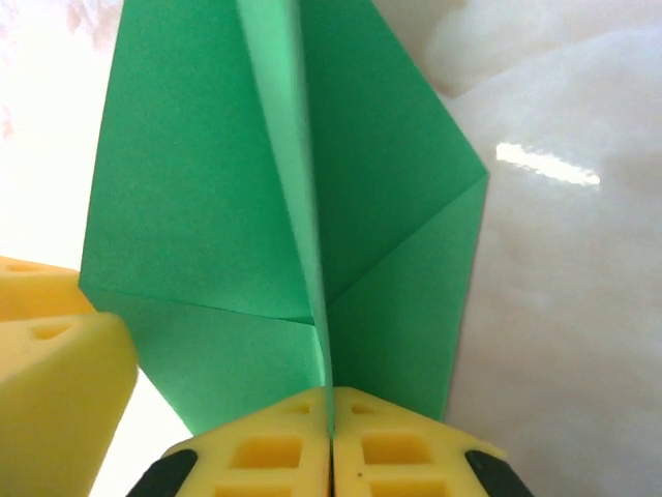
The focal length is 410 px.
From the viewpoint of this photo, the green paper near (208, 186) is 85 mm away.
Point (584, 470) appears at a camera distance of 70 mm.
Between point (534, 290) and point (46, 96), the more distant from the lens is point (46, 96).
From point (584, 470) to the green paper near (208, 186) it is 88 mm.
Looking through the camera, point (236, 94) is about 82 mm away.
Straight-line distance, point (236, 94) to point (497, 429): 84 mm.
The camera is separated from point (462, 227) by 76 mm.
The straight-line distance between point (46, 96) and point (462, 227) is 208 mm.
